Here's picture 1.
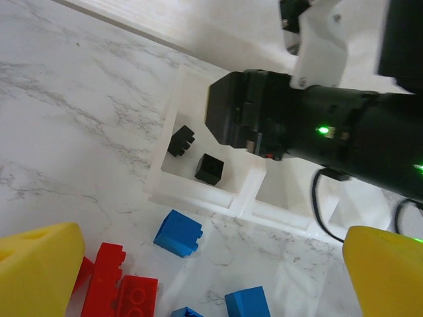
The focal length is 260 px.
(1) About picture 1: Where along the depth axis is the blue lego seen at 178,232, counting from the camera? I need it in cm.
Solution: 27.3 centimetres
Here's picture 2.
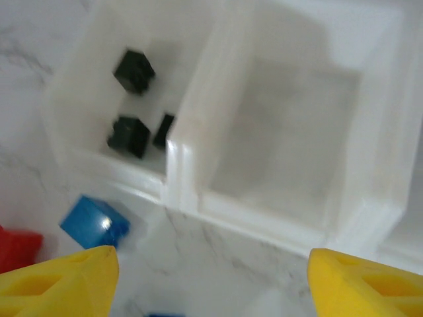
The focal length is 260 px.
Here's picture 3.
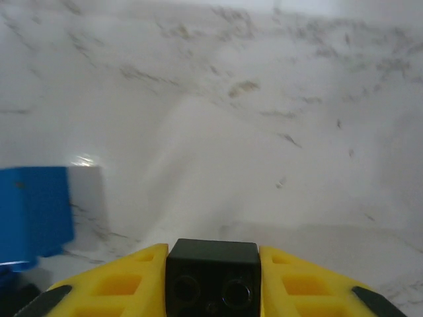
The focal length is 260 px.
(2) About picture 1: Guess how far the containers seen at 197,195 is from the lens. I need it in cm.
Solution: 30.2 centimetres
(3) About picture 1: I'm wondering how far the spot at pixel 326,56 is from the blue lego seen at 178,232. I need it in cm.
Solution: 21.2 centimetres
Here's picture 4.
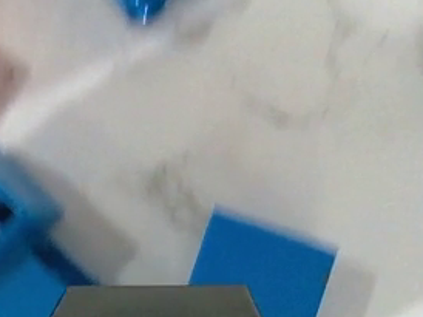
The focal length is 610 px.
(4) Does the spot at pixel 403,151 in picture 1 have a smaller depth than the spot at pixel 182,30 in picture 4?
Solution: yes
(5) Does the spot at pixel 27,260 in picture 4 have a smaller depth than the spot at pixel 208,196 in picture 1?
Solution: yes
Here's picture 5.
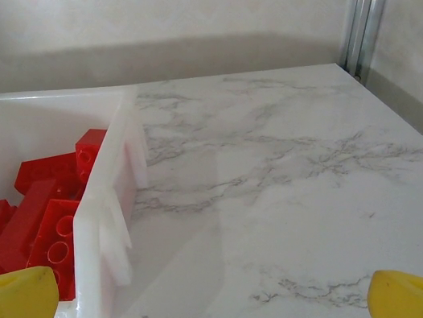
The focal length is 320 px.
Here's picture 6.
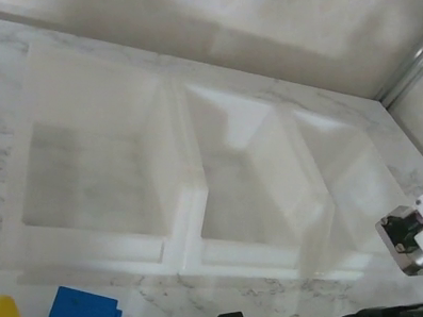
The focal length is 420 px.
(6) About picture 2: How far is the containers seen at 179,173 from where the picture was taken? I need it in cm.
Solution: 18.0 centimetres
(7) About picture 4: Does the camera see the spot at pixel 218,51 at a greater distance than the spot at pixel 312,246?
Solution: yes
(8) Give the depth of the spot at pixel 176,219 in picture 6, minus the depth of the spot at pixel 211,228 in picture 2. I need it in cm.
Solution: 7.4 centimetres
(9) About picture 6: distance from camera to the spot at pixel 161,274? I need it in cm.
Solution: 30.1 centimetres
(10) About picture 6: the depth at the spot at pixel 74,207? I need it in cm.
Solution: 34.3 centimetres
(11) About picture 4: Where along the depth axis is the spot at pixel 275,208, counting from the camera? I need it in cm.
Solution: 18.2 centimetres
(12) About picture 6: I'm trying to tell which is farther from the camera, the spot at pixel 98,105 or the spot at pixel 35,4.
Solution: the spot at pixel 35,4
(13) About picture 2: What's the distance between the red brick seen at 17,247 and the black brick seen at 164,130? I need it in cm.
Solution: 16.0 centimetres
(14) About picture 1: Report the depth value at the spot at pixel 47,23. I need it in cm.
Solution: 40.0 centimetres
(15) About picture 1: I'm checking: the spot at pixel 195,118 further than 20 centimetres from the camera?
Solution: yes
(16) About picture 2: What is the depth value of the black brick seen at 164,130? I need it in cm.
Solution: 23.0 centimetres
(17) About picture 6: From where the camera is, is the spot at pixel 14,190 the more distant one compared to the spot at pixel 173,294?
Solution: no
